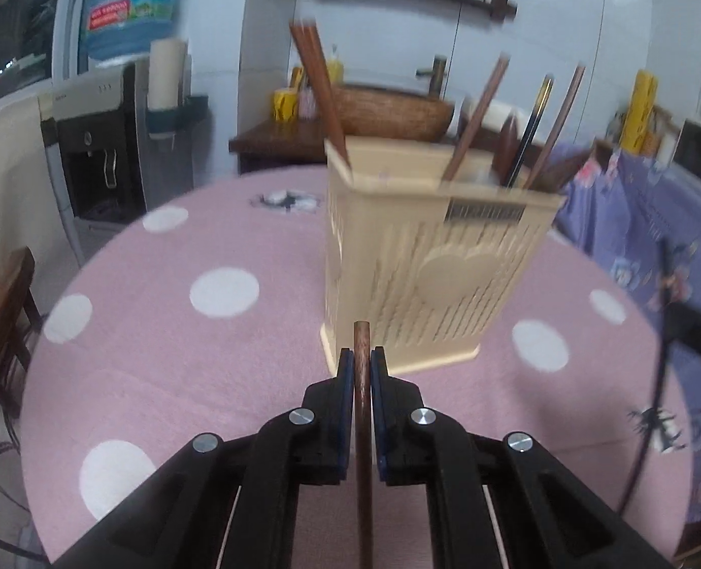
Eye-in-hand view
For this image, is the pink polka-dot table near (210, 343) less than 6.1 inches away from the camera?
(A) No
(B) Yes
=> (A)
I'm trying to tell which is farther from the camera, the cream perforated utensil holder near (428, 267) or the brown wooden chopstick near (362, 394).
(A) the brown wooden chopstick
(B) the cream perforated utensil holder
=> (B)
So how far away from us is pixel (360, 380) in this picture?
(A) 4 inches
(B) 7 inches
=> (A)
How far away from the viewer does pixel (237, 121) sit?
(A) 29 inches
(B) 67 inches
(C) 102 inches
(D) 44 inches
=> (A)
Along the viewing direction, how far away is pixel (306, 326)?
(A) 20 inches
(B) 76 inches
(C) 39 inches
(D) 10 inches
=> (D)
